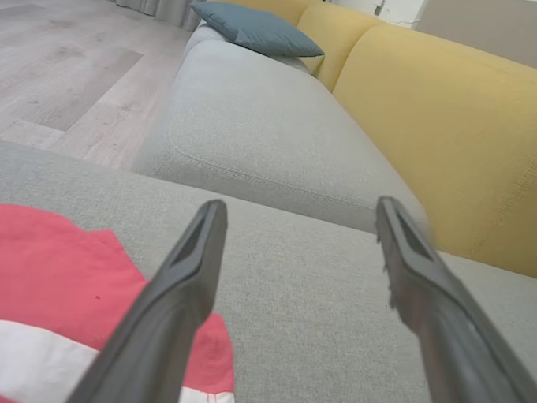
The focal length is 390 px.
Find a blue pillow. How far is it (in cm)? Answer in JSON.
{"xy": [255, 28], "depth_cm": 162.1}
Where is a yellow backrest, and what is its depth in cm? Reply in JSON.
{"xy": [488, 136], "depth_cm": 75.3}
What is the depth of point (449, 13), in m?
1.610
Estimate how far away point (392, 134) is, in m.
1.102
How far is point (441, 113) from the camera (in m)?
0.914
